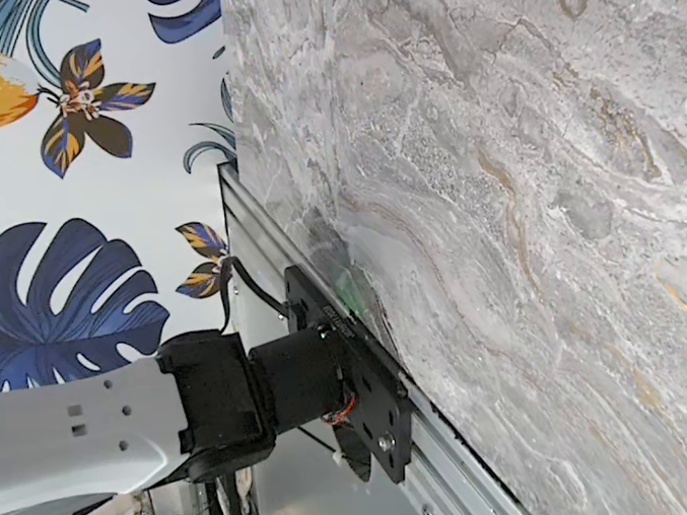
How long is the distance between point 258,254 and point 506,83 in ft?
1.493

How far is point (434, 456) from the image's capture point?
17.34 inches

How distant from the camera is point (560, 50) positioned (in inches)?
9.86

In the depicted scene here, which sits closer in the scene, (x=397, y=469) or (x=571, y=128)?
(x=571, y=128)

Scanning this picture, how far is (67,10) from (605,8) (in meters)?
0.554

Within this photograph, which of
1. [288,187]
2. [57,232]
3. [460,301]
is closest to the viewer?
[460,301]

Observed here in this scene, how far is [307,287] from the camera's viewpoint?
574mm

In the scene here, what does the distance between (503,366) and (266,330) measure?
42.7cm

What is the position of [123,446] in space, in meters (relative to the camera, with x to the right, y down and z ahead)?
(-0.121, 0.099, 0.436)

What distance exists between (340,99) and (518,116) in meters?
0.187

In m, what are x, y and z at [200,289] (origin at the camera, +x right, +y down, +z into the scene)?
(-0.152, 0.028, 0.811)

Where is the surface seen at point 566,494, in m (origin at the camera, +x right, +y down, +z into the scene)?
(0.107, 0.104, 0.322)

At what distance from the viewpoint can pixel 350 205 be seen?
47.9 centimetres

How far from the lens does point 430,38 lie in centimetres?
33.3

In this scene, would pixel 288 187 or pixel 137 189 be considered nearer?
pixel 288 187

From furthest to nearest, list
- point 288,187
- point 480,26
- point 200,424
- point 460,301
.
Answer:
1. point 288,187
2. point 200,424
3. point 460,301
4. point 480,26

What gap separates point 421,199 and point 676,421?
7.17 inches

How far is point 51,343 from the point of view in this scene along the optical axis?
76.1 cm

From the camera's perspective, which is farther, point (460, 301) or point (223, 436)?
point (223, 436)

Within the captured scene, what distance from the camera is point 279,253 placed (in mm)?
652

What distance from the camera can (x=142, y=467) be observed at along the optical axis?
44.0 cm

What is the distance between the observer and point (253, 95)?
2.027 feet

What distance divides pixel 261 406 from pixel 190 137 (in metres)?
0.334
